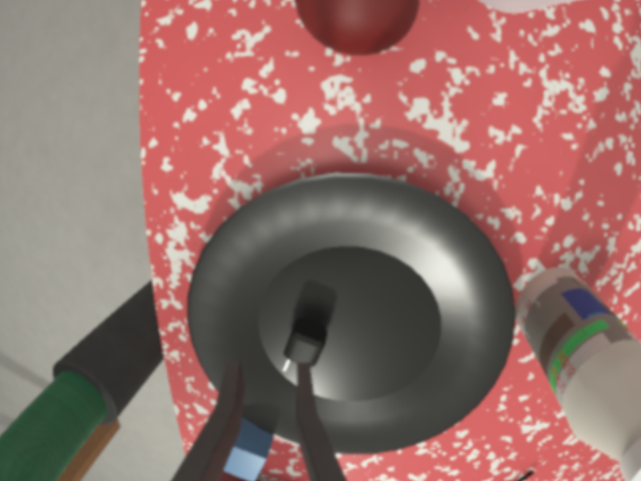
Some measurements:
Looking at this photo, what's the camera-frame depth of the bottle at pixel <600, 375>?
The distance from the camera to the bottle at pixel <600, 375> is 0.133m.
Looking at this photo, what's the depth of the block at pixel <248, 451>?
The distance from the camera to the block at pixel <248, 451> is 0.263m.
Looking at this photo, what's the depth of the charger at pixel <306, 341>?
The distance from the camera to the charger at pixel <306, 341> is 0.234m.
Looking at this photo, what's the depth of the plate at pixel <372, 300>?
The distance from the camera to the plate at pixel <372, 300> is 0.246m.
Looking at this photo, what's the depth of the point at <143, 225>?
The distance from the camera to the point at <143, 225> is 1.032m.
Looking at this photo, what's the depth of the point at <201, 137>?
The distance from the camera to the point at <201, 137> is 0.228m.
